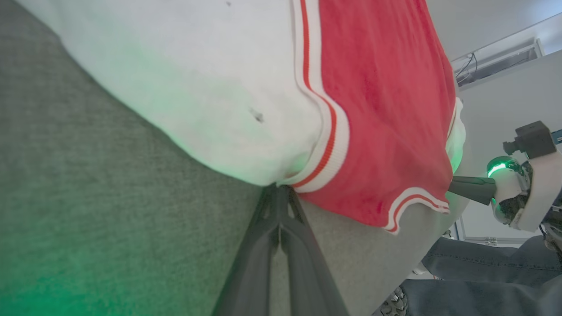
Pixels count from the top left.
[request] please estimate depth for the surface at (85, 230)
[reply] The camera is 6.2 cm from the surface at (85, 230).
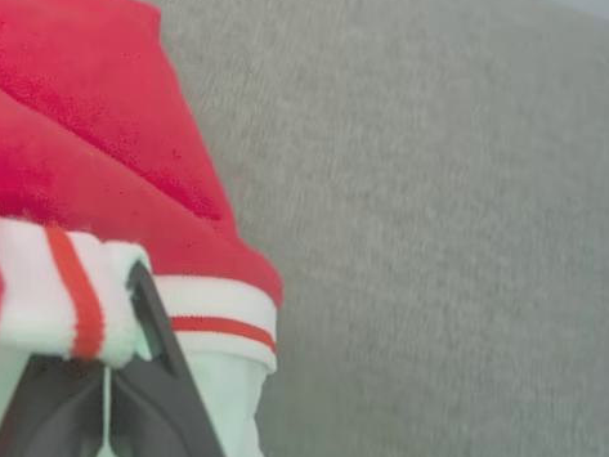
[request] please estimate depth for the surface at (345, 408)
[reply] The camera is 21.7 cm from the surface at (345, 408).
